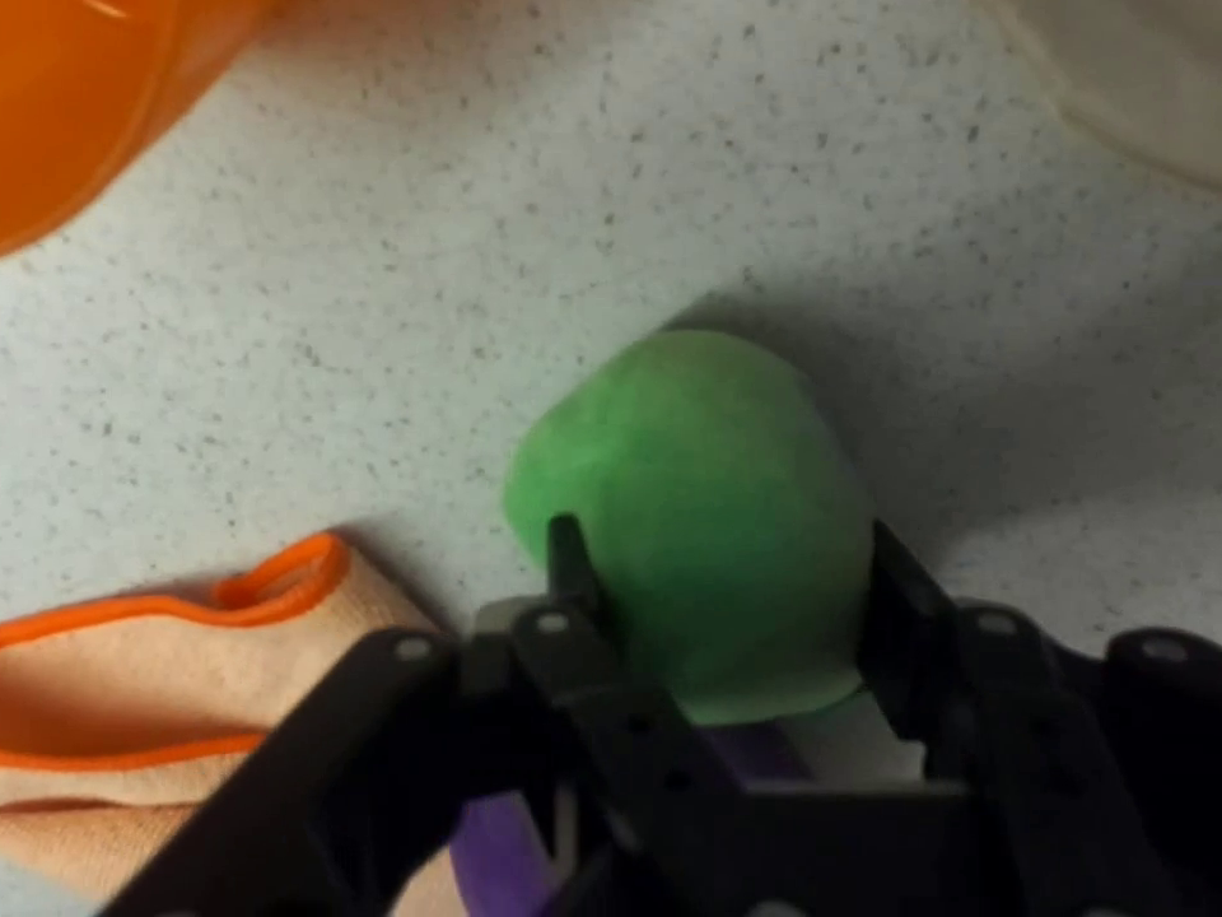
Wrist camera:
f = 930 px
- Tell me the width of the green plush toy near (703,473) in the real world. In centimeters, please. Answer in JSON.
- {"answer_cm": 4.8}
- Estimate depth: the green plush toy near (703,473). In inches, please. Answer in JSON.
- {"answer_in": 5.7}
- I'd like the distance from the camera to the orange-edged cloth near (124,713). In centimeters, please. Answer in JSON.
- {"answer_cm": 23.3}
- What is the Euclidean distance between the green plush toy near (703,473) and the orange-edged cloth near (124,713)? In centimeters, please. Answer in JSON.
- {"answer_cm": 16.8}
